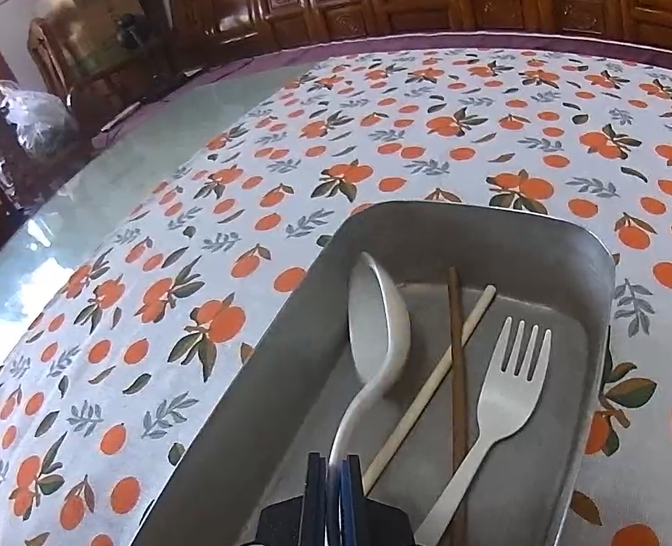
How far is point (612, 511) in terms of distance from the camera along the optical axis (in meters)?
0.128

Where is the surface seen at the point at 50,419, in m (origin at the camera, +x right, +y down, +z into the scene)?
(-0.204, 0.094, 0.257)

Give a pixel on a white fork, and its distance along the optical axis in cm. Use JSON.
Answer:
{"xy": [504, 393], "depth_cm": 16.6}

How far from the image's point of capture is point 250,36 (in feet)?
4.960

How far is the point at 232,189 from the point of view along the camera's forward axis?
408 millimetres

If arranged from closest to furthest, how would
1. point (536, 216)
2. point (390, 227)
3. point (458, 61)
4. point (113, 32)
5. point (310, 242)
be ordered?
point (536, 216) < point (390, 227) < point (310, 242) < point (458, 61) < point (113, 32)

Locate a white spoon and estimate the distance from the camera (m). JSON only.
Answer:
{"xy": [377, 334], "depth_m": 0.194}

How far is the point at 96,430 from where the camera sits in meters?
0.236

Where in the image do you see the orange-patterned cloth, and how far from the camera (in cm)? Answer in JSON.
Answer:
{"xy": [479, 110], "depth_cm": 39.6}

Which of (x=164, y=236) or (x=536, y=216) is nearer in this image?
(x=536, y=216)

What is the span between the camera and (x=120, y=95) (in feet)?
5.020

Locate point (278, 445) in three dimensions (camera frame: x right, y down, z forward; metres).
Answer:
(-0.025, 0.074, 0.183)

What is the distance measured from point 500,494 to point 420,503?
32mm

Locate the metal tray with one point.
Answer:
[587, 378]

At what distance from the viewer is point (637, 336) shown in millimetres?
181

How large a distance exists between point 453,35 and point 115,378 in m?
1.156

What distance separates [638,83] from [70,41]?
6.453 ft

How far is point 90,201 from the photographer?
55.7 centimetres

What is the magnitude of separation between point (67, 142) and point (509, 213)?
1.830 m

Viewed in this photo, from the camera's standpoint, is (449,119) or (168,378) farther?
(449,119)

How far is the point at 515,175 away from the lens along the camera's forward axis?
0.301m

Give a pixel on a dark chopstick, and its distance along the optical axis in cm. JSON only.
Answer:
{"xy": [455, 364], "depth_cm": 19.4}
